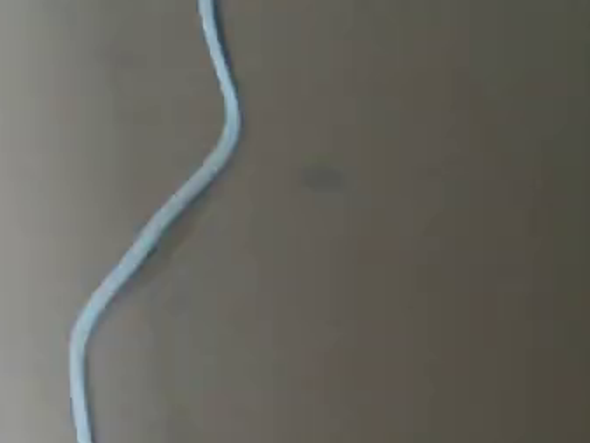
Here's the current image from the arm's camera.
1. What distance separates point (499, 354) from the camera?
634 mm
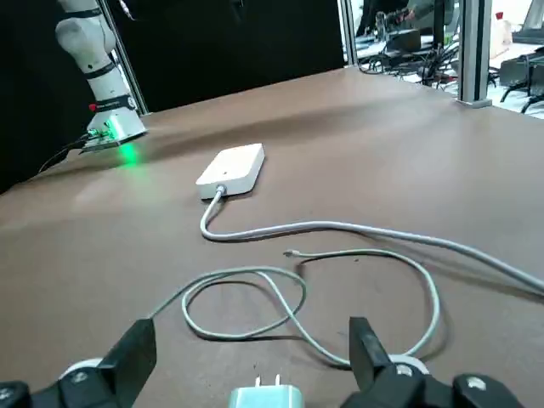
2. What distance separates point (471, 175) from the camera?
404 mm
